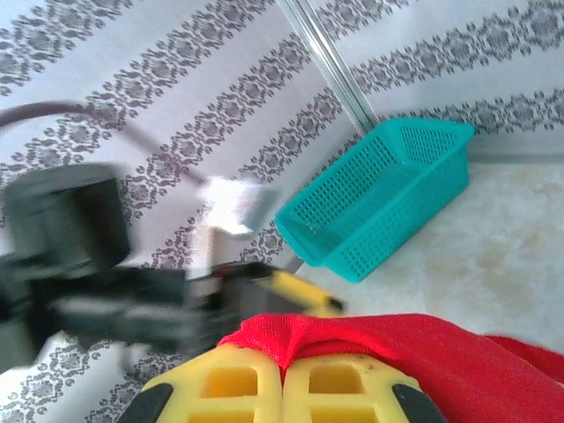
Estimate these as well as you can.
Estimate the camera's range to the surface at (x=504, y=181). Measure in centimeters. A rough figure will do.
57 cm
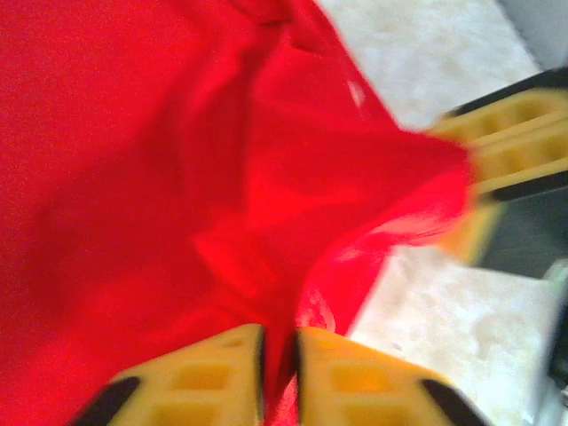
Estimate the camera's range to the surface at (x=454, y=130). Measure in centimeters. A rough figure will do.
13 cm
